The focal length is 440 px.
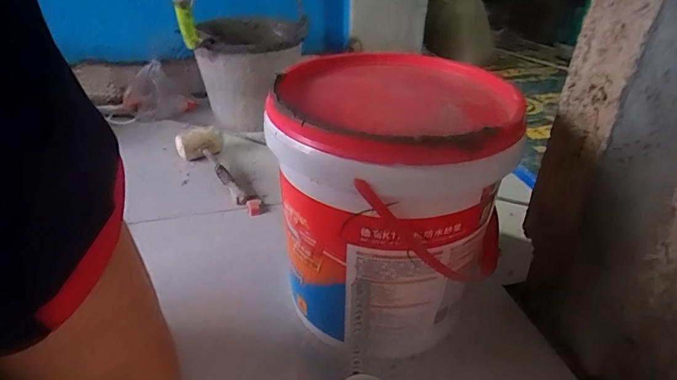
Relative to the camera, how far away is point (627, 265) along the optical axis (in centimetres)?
49.8

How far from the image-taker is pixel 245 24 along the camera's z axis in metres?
1.231

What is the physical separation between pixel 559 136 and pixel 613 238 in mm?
138

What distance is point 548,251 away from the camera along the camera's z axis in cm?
61.4

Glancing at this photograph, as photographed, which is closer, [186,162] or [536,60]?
[186,162]

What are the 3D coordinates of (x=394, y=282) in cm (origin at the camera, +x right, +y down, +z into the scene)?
(6.7, 11.1, 52.5)

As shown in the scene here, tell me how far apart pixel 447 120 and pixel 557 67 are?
4.809 feet

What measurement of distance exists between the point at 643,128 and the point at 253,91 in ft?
2.723

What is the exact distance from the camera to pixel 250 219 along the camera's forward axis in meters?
0.883

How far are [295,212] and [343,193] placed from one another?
11.0cm

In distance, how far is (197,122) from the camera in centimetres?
123.1

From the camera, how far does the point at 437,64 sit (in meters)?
0.636

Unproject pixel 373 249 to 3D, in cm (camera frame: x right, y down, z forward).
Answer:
(4.0, 6.7, 49.9)

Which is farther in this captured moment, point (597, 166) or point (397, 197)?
point (597, 166)

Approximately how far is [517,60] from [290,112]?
1560 millimetres

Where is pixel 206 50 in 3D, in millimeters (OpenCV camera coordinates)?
(-313, -330, 1042)

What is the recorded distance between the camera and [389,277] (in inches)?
20.51

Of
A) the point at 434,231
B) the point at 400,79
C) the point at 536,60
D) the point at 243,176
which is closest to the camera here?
the point at 434,231

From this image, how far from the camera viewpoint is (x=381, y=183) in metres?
0.434

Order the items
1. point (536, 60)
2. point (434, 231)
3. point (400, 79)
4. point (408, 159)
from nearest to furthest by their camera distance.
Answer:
point (408, 159) → point (434, 231) → point (400, 79) → point (536, 60)

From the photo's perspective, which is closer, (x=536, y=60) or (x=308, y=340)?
(x=308, y=340)

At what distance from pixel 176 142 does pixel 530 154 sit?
33.64 inches

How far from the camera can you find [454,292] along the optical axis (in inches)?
22.51
